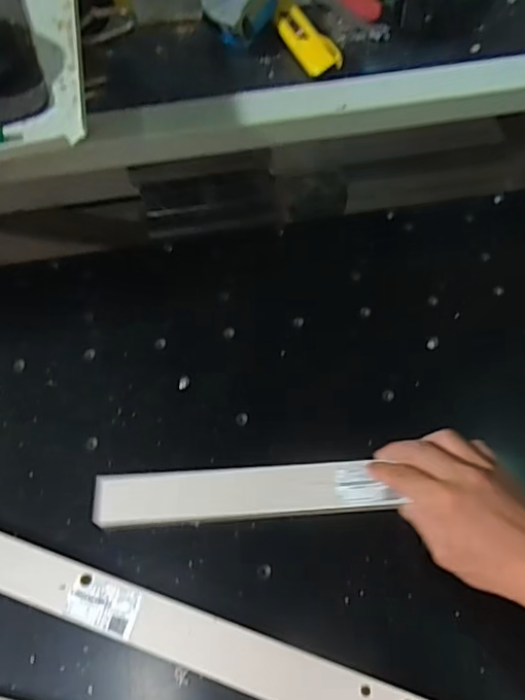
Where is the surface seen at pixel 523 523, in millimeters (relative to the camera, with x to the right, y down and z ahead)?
(187, 125, 411)

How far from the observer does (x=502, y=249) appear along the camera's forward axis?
25.18 inches

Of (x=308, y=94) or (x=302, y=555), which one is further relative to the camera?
(x=308, y=94)

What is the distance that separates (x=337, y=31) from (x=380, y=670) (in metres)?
0.597

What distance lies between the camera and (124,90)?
624mm

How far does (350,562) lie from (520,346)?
27.8 cm

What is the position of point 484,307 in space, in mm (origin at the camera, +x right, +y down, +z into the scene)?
(228, -43, 605)

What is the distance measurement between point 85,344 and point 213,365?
13.1cm

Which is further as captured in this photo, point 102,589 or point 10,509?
point 10,509

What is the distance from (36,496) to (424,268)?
0.446m

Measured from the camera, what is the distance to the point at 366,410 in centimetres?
55.8

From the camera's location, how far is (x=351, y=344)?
1.949ft

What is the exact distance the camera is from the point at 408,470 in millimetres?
470

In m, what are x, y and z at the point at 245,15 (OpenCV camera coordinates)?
(-0.015, -0.311, 0.579)

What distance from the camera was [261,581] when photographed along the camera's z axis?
1.593 feet

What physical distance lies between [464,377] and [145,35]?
1.504ft

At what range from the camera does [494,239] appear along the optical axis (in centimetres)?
64.7

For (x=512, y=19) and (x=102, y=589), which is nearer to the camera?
(x=102, y=589)

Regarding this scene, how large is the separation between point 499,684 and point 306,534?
0.611ft

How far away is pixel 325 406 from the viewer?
1.848ft

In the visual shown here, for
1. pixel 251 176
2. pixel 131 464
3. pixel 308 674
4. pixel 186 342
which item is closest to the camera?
pixel 308 674

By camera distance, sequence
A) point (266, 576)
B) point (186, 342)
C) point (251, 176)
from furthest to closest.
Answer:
point (251, 176) > point (186, 342) > point (266, 576)

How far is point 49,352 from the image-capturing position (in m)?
0.601
